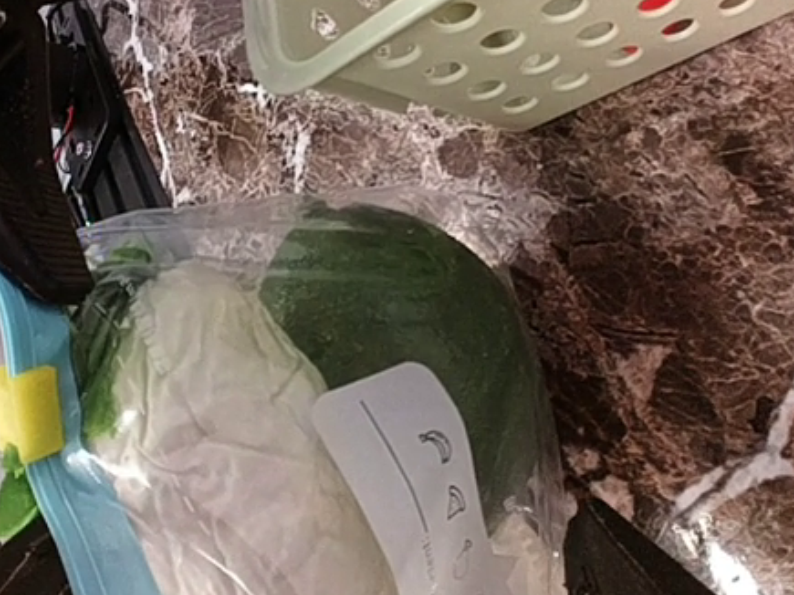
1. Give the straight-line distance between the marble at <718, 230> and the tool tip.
About 11.0 cm
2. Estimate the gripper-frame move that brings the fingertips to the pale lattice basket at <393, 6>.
Right by 1.0 cm; up by 7.7 cm; forward by 4.3 cm
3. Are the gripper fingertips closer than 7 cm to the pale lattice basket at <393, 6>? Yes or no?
No
